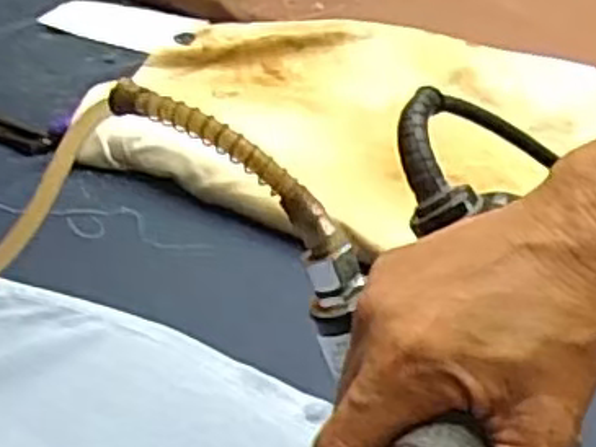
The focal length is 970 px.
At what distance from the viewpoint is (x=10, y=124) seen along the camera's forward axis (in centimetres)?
63.7

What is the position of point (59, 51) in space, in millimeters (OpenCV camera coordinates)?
(-189, -137, 764)

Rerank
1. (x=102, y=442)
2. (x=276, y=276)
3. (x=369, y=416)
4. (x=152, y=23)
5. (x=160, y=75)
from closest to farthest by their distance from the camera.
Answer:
1. (x=369, y=416)
2. (x=102, y=442)
3. (x=276, y=276)
4. (x=160, y=75)
5. (x=152, y=23)

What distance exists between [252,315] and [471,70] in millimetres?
291

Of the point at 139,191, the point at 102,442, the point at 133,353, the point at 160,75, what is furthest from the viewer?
the point at 160,75

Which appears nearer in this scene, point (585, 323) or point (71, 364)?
point (585, 323)

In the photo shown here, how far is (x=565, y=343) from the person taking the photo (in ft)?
0.914

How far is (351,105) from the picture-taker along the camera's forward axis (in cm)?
67.5

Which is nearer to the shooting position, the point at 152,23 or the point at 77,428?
the point at 77,428

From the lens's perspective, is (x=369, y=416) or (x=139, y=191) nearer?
(x=369, y=416)

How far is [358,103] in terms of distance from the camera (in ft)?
2.216

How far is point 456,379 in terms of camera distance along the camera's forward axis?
275mm

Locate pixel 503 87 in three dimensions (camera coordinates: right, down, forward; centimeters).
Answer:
(14.8, -9.8, 69.0)

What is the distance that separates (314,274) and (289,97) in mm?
334

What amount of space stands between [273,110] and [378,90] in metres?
0.081

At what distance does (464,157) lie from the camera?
61.6cm

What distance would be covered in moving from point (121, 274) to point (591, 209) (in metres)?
0.292

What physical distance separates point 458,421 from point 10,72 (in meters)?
0.541

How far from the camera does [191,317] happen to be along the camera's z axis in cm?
50.0

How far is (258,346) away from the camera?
49.2 centimetres

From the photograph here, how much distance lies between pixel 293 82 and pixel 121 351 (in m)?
0.288

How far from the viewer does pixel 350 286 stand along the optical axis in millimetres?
368

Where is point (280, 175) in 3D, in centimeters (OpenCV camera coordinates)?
(-0.7, -1.8, 36.2)
